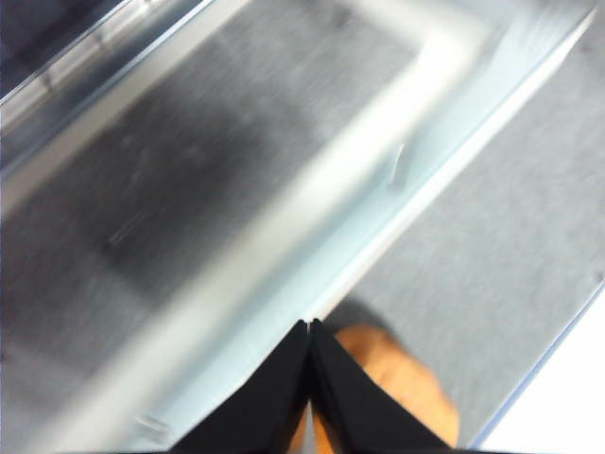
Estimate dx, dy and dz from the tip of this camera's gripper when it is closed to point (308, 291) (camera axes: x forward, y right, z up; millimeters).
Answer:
(145, -2, -11)

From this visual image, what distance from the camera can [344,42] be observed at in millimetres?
278

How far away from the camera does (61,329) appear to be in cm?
24.1

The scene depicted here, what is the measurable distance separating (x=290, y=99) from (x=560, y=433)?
296 mm

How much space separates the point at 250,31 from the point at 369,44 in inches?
3.01

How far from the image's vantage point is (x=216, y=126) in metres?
0.260

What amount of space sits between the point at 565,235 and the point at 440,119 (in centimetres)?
12.4

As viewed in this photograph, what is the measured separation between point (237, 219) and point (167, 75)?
94 millimetres

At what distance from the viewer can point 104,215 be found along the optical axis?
24.7cm

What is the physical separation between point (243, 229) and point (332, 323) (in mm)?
82

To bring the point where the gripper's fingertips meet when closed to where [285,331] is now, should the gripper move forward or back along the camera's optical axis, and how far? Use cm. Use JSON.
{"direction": "forward", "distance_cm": 14.3}

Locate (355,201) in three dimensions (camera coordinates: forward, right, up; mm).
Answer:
(277, 30, 17)

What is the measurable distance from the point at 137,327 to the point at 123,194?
0.077 m

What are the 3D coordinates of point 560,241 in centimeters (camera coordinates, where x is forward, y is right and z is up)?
(30.7, 17.8, -1.0)

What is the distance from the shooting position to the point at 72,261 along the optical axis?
24.3cm

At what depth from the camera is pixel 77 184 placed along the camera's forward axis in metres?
0.244

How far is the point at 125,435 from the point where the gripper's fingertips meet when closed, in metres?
0.150

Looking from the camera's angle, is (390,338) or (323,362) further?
(390,338)

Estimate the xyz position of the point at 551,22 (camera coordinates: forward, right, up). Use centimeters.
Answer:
(30.9, 17.4, 14.8)

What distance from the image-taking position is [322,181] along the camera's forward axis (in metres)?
0.273

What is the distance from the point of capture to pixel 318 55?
0.898ft

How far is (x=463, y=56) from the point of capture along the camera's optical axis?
295 mm

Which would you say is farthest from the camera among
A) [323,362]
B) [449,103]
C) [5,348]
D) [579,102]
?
[579,102]

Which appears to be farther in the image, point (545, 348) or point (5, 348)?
point (545, 348)

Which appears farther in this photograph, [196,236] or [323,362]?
[196,236]

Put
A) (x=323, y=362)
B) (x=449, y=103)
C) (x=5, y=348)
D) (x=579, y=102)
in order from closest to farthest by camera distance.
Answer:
(x=323, y=362)
(x=5, y=348)
(x=449, y=103)
(x=579, y=102)

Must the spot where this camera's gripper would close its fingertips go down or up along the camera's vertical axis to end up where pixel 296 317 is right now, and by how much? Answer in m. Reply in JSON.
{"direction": "down", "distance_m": 0.026}
